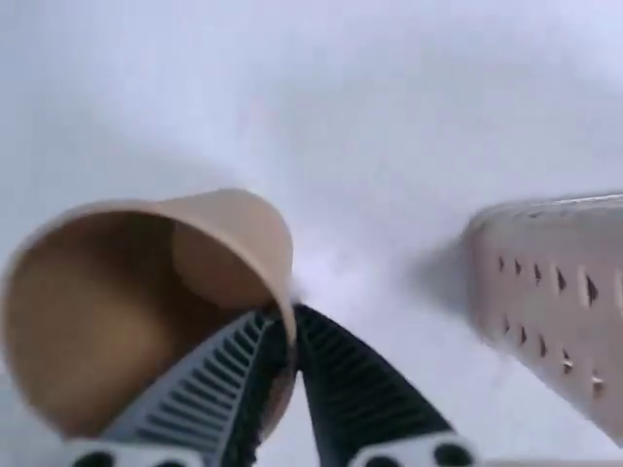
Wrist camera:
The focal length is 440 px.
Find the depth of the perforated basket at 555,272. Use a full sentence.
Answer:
From where the picture was taken, the perforated basket at 555,272 is about 14.8 cm away.
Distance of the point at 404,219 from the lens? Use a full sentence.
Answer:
The camera sees the point at 404,219 at a depth of 21.1 cm.
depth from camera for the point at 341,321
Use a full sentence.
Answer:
Along the camera's viewing axis, the point at 341,321 is 21.5 cm out.
